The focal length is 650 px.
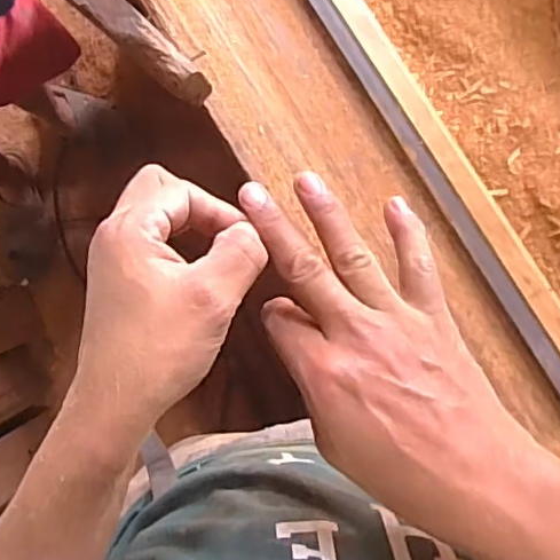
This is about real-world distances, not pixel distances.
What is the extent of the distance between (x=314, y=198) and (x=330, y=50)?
1.663ft

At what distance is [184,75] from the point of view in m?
0.568

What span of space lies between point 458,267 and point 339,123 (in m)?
0.215

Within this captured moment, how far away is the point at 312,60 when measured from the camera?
2.575 feet

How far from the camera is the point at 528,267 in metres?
0.760

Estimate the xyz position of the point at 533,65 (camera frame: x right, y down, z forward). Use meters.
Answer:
(0.337, -0.299, 0.925)

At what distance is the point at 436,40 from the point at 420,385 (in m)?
0.698

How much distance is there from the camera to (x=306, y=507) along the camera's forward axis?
1.347ft

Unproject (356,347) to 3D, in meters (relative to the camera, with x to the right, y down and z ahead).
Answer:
(0.034, 0.030, 0.324)

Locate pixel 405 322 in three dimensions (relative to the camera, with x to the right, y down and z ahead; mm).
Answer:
(59, 19, 335)

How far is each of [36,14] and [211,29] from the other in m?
0.253

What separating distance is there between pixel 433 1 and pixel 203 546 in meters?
0.770

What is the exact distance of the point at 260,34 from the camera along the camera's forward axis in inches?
30.88

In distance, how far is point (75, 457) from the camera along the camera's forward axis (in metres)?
0.300

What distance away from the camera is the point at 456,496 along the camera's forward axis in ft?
1.028

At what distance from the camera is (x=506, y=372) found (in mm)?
770

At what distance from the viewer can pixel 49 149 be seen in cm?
139.8
